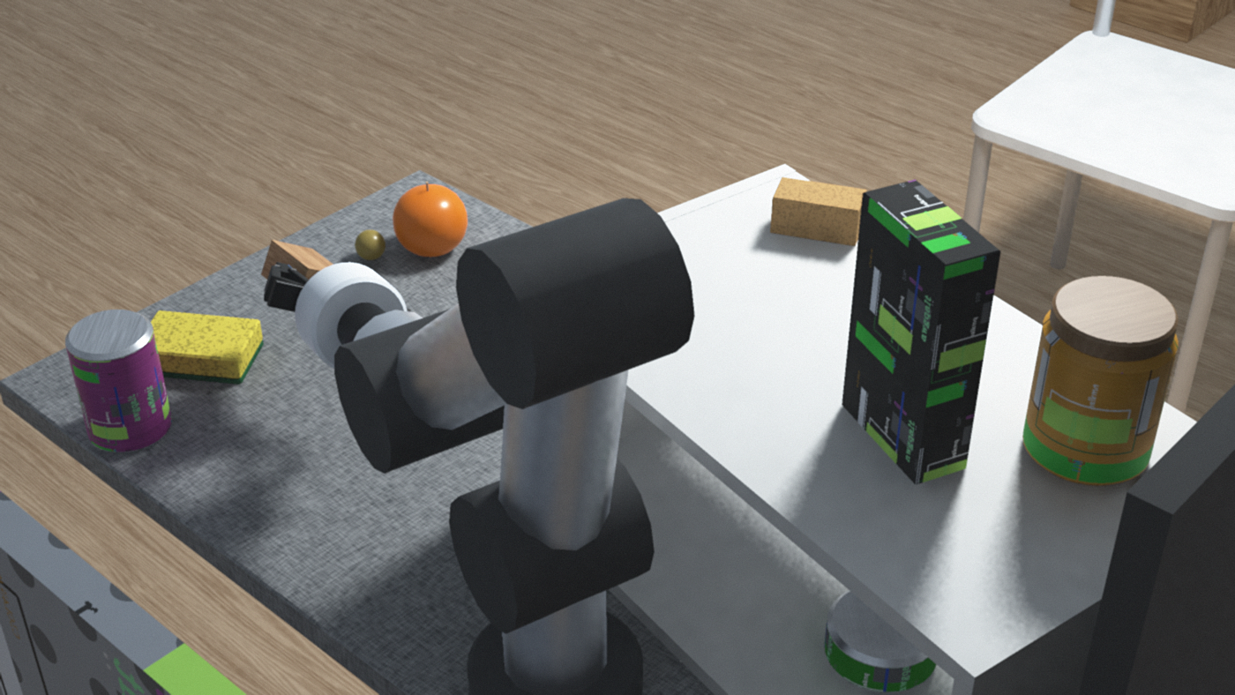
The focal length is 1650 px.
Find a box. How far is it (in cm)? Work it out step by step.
Location: (918, 328)
Edges: (906, 474), (934, 195)
Apparent size = √((934 − 906)² + (474 − 195)²) = 280 px
Physical size ≈ 18.7 cm
Depth = focal length × physical size / apparent size = 1650 × 18.7 / 280 = 110.2 cm
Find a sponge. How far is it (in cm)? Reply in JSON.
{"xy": [206, 346], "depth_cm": 154.4}
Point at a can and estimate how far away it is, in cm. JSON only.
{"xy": [871, 649], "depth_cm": 120.5}
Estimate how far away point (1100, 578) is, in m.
1.02
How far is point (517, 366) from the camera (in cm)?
95.2
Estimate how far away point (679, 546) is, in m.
1.34
